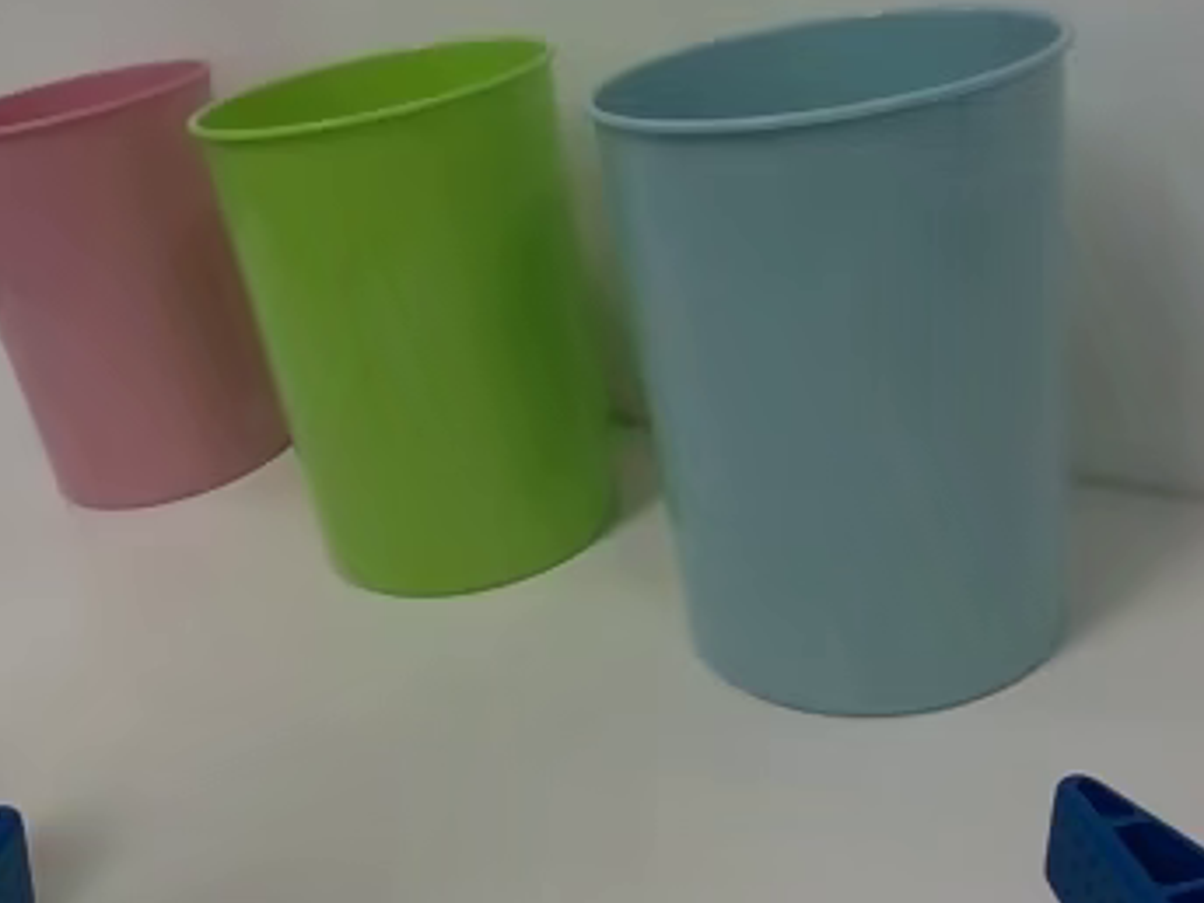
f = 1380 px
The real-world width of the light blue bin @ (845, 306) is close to 14.1 centimeters.
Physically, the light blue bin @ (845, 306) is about 26.5 centimeters in length.
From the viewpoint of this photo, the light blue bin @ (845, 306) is 42.4 centimeters away.
